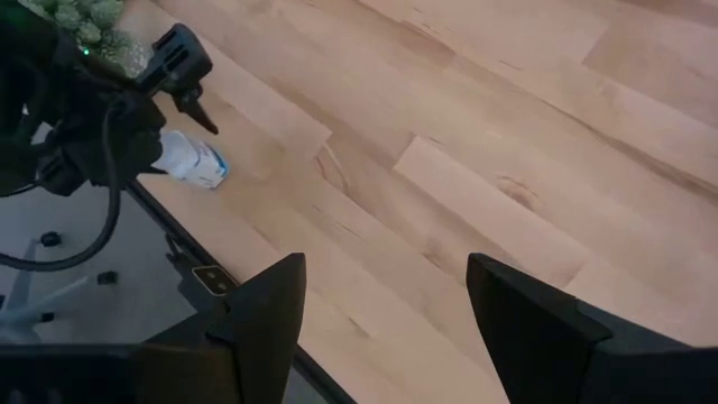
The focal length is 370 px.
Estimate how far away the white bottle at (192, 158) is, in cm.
40.4
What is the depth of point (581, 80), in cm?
33.4
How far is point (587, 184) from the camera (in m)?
0.32
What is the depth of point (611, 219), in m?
0.31
